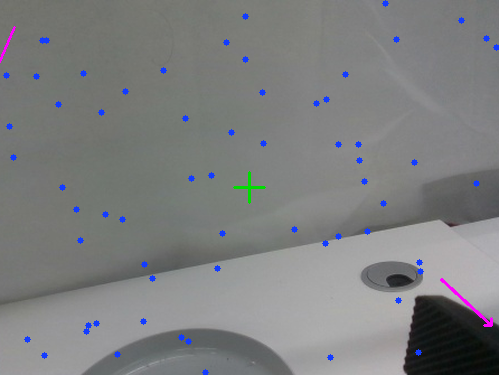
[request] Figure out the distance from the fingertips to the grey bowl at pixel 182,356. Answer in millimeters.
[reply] 338
